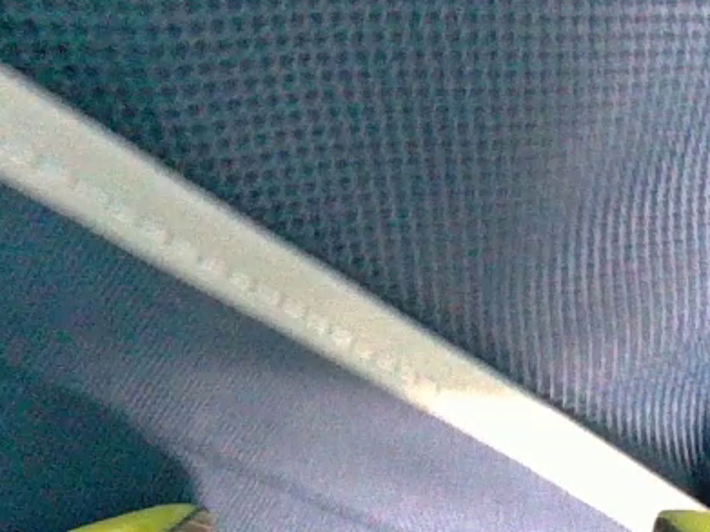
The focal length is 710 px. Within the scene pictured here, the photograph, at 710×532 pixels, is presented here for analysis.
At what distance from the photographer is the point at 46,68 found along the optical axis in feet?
0.240

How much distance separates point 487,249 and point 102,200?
4.8 cm

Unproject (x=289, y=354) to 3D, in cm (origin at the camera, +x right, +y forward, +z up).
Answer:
(-0.8, 9.0, -1.1)

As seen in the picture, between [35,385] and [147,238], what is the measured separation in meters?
0.022

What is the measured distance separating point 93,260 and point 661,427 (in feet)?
0.304

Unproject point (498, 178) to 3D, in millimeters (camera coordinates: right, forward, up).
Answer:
(19, 91, 11)

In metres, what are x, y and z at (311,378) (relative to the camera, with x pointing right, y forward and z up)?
(-0.005, 0.092, -0.015)

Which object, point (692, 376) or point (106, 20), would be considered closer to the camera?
point (106, 20)

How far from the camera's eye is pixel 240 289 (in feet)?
0.280

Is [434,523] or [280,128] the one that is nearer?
[280,128]

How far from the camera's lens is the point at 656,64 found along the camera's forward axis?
0.304ft

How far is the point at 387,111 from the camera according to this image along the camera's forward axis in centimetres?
8.5

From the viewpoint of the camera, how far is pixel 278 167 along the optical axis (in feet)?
0.271

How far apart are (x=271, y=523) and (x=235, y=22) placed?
0.211ft

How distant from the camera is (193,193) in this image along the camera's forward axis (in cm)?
8.0

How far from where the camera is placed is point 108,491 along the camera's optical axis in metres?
0.090

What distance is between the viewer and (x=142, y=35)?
74mm

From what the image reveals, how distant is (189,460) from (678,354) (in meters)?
0.077

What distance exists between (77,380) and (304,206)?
33mm

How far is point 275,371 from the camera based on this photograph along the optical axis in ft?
0.296

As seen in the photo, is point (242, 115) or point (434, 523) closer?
point (242, 115)
